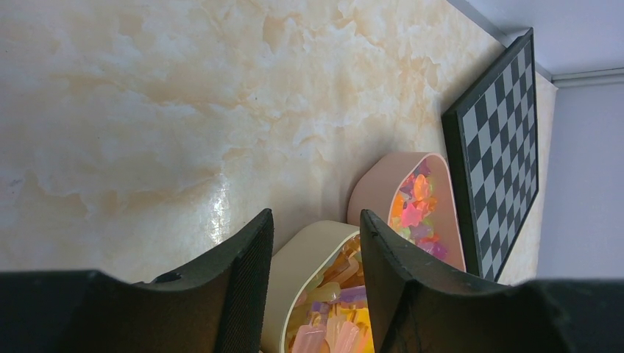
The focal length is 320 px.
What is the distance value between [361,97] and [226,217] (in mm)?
142

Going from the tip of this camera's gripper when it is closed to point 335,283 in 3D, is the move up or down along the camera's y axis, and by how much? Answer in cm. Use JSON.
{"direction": "down", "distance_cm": 5.0}

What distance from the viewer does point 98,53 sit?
13.1 cm

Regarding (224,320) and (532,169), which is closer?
(224,320)

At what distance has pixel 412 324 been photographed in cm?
6.9

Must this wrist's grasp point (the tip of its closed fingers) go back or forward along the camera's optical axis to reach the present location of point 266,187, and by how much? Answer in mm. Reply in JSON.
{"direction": "forward", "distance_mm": 48}

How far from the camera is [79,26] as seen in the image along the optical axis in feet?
0.412

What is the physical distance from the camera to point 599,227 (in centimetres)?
75.8

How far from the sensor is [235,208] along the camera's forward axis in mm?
183

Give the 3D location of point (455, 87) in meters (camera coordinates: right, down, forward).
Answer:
(0.161, -0.105, 0.370)

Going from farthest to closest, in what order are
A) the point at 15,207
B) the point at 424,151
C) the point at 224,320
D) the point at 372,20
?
1. the point at 424,151
2. the point at 372,20
3. the point at 15,207
4. the point at 224,320

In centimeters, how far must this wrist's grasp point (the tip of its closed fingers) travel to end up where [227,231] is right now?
6.2

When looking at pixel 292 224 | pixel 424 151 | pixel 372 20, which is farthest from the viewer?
pixel 424 151

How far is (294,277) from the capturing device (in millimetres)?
173

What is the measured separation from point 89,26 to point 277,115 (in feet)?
0.327

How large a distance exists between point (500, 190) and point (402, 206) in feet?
0.919

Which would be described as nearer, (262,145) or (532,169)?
(262,145)

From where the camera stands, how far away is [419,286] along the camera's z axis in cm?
6.5

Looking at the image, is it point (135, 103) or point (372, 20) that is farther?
point (372, 20)

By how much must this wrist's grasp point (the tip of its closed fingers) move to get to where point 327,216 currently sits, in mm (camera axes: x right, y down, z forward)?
(7, 11, 89)

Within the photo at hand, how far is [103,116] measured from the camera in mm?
134

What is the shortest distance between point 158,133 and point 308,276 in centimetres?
10.4

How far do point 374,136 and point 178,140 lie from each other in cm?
16.4

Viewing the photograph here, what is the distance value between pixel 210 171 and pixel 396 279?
12.2cm

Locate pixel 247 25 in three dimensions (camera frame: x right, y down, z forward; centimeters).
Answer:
(-3.9, -8.5, 17.7)

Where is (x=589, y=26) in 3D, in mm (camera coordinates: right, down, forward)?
(430, -238, 498)

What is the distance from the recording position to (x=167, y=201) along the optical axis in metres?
0.156
